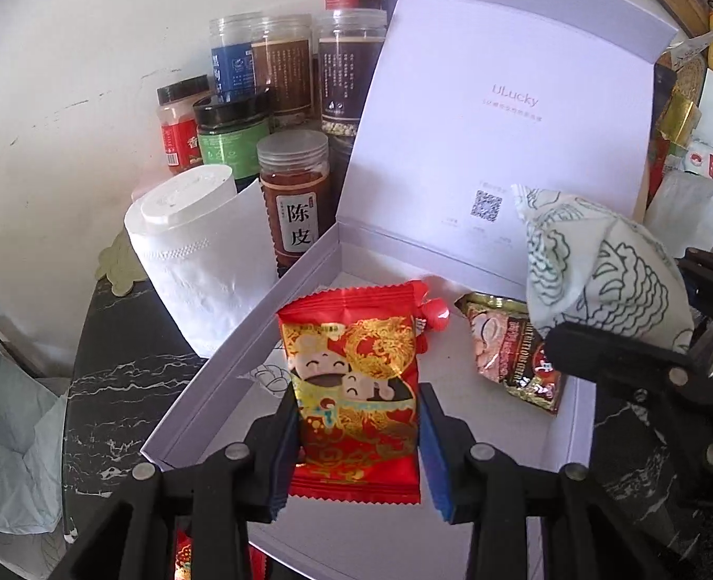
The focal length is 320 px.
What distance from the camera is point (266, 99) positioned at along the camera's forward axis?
9.48 inches

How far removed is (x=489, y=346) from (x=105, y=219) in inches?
20.10

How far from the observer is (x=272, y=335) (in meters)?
0.219

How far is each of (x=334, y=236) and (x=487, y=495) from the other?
9.03 inches

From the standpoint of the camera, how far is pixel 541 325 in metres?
0.087

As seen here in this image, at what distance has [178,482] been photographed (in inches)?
2.50

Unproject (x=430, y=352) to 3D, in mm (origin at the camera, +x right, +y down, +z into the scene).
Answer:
(57, 48, 241)

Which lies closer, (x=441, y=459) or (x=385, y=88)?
(x=441, y=459)

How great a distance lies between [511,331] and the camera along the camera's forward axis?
203mm

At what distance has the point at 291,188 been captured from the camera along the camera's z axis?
0.245 m

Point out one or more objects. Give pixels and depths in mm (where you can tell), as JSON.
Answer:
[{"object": "brown snack packet", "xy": [518, 356], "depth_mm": 195}, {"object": "bread packet", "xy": [602, 277], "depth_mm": 70}, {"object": "white gift box", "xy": [203, 382], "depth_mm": 168}, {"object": "black marble table", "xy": [109, 388], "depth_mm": 209}, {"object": "red packet", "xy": [185, 571]}, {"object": "small red sweet", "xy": [436, 312], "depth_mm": 225}]

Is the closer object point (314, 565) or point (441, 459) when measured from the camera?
point (441, 459)

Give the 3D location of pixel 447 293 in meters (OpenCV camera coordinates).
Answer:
(0.073, 0.003, 0.253)

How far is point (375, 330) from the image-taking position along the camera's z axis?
0.377 ft

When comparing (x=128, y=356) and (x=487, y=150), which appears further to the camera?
(x=128, y=356)

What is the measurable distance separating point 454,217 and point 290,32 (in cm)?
22.5

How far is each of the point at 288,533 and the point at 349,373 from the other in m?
0.130

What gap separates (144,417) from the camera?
0.196 m
